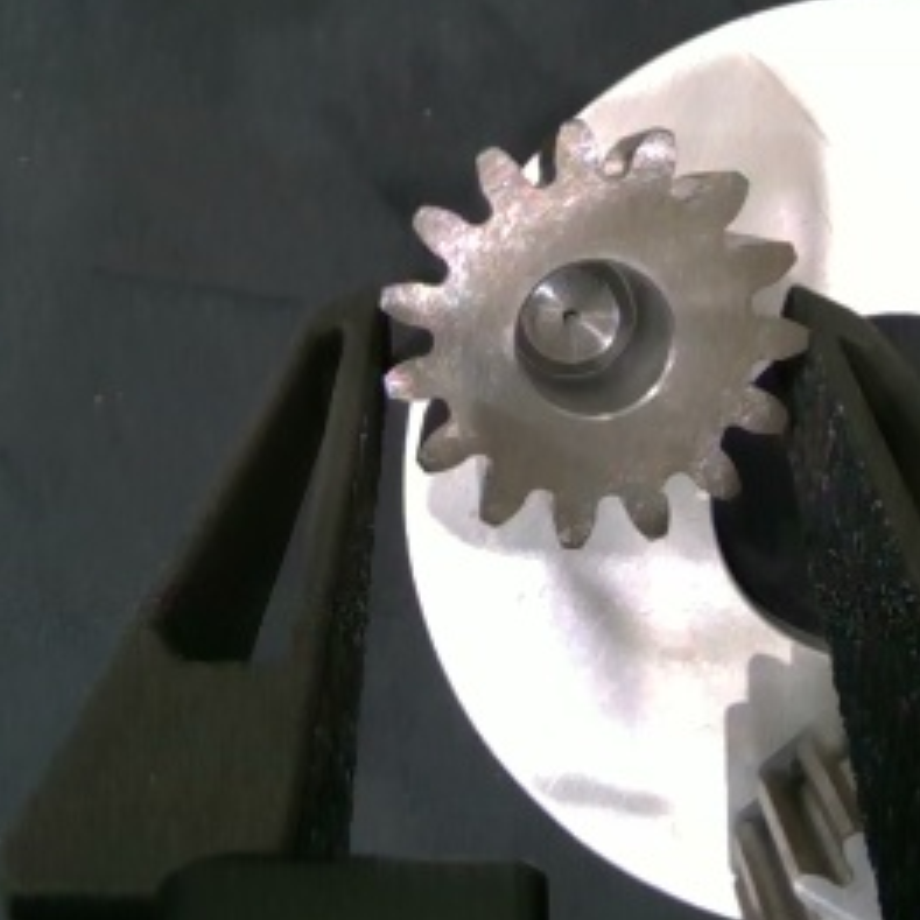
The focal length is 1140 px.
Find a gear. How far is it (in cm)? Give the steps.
Location: (606, 341)
Edges: (565, 128), (611, 495)
Size in pixels = √((611 - 565)² + (495 - 128)²) = 370 px
Physical size ≈ 3.6 cm
Distance from the camera = focal length · physical size / size in pixels = 1140 · 3.6 / 370 = 11.1 cm
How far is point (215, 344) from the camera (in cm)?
16.6
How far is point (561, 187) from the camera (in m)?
0.107
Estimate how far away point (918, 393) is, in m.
0.101
